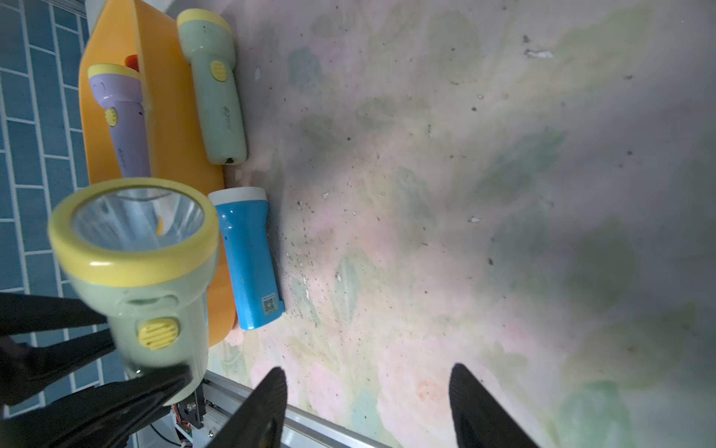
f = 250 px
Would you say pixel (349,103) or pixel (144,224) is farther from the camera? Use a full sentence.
Out of pixel (349,103) and pixel (144,224), the one further from the camera is pixel (349,103).
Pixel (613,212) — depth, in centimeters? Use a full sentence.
The camera sees pixel (613,212) at a depth of 11.1cm.
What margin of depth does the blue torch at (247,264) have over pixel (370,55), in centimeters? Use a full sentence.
The blue torch at (247,264) is more remote from the camera than pixel (370,55) by 4.6cm.
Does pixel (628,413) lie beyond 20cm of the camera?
No
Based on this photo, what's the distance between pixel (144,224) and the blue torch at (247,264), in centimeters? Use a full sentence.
Taking depth into account, pixel (144,224) and the blue torch at (247,264) are 12.0cm apart.
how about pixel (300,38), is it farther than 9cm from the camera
Yes
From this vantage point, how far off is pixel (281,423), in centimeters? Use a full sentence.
The range from the camera to pixel (281,423) is 8.9cm.
